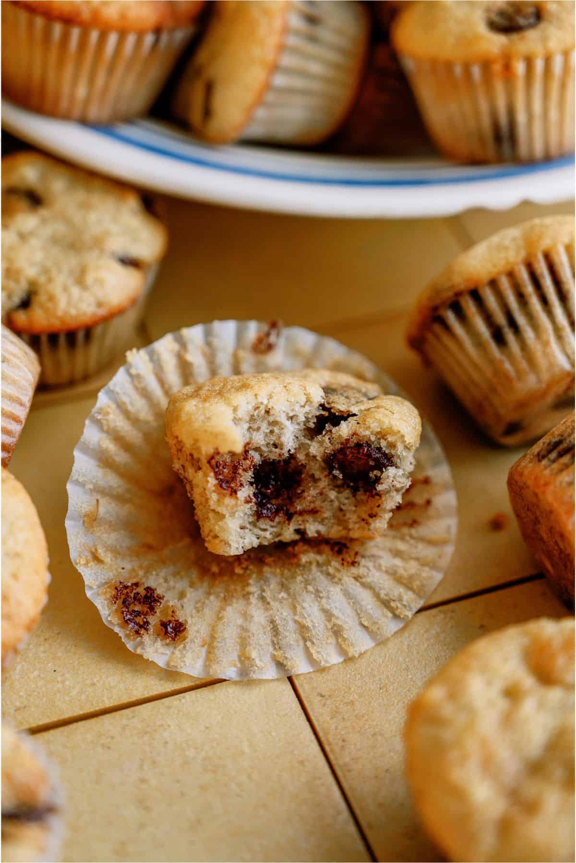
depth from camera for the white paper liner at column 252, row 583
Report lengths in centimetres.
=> 26.0
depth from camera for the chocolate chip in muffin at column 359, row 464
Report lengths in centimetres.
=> 25.6
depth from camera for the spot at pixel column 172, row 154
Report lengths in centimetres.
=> 28.9
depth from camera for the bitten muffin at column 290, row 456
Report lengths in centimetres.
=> 25.8
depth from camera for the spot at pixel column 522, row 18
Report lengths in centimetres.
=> 27.8
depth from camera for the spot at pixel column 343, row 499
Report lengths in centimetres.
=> 26.2
